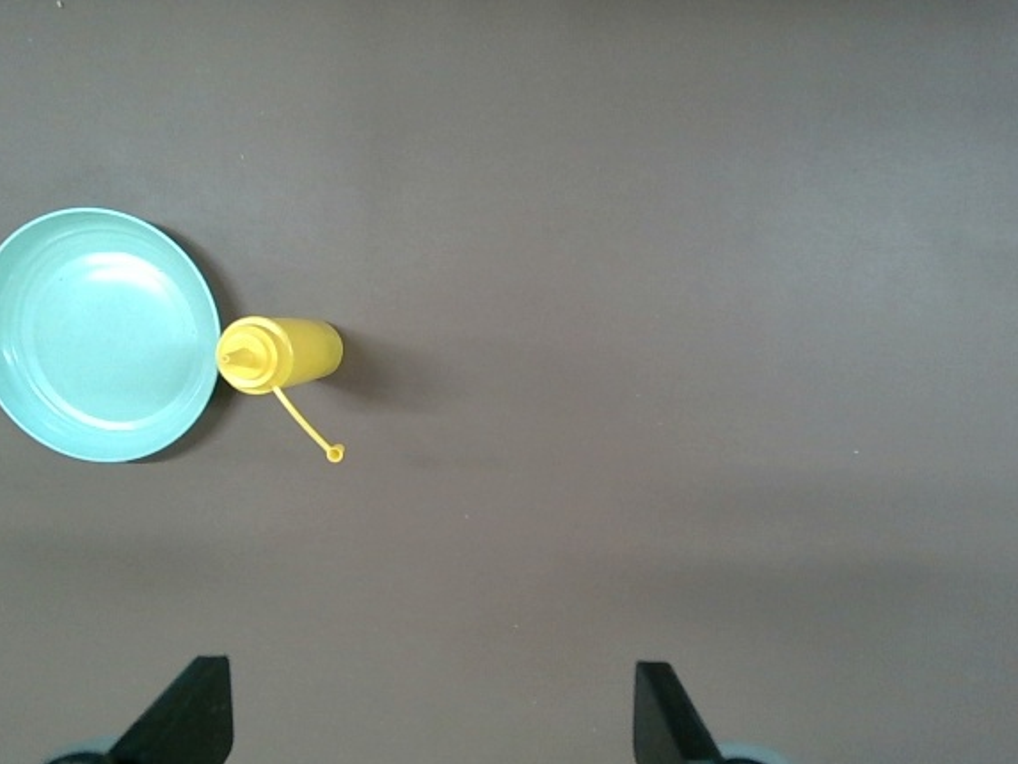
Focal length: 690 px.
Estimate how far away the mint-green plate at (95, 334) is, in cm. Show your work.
Physical size ~ 19.8 cm
Edges: (86, 459), (105, 211)
Size in the image = sqrt((105 - 86)**2 + (459 - 211)**2) = 249 px
Depth = focal length * physical size / size in the image = 690 * 19.8 / 249 = 54.9 cm
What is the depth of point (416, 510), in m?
0.575
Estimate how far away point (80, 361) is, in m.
0.559
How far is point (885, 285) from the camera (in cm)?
53.5
